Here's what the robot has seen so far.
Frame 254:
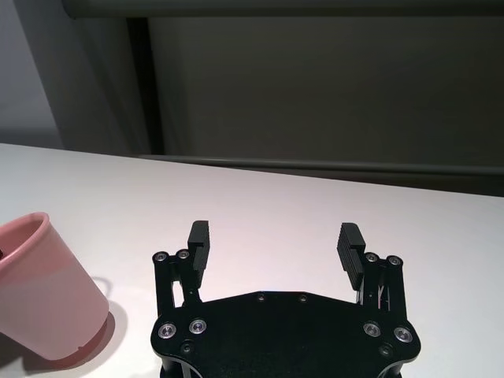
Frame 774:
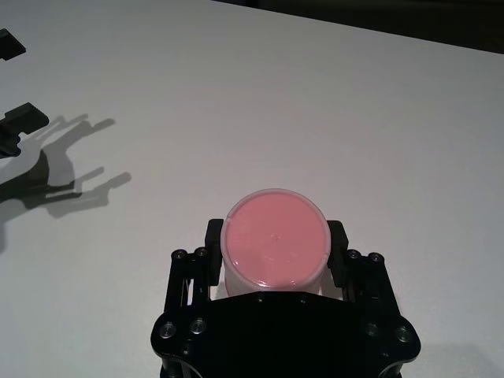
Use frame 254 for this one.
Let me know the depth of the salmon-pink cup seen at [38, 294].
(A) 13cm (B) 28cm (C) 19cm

C

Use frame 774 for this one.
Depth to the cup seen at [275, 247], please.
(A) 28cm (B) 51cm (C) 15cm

C

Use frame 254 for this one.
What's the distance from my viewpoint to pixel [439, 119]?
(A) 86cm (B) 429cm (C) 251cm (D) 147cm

A

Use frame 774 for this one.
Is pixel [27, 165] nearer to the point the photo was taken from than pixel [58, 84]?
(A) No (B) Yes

B

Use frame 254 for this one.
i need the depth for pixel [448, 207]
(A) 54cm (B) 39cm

B

